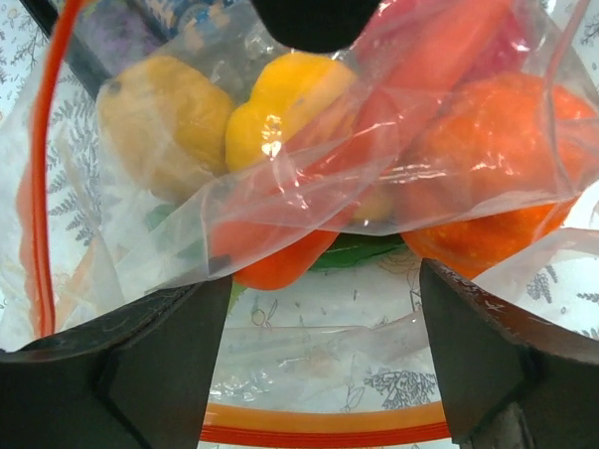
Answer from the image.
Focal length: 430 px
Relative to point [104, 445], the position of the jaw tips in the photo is higher.
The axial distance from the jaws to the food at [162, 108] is 8 cm.
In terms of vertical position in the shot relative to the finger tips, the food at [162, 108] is further up.
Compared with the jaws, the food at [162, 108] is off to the left.
